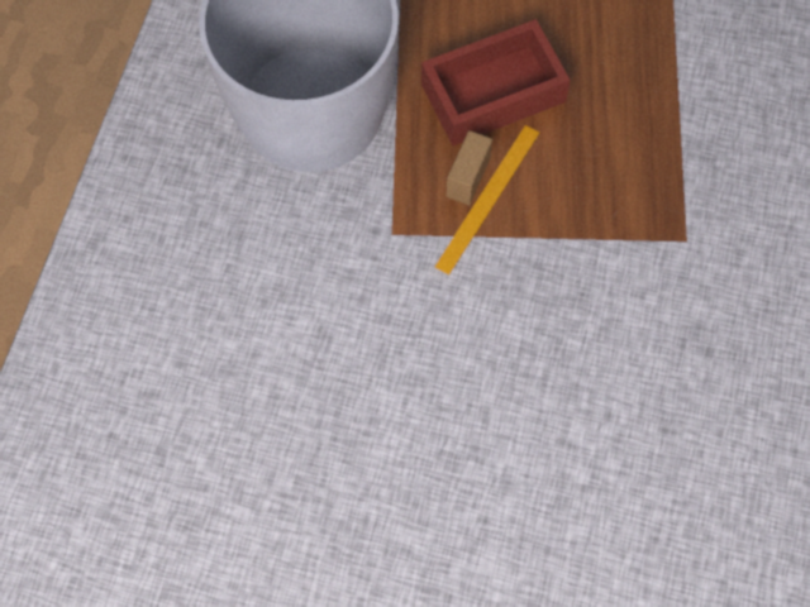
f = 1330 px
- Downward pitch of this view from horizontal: 68 degrees
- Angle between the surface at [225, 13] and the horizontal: 87 degrees
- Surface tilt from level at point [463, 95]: 0 degrees
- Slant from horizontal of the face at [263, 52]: 79 degrees
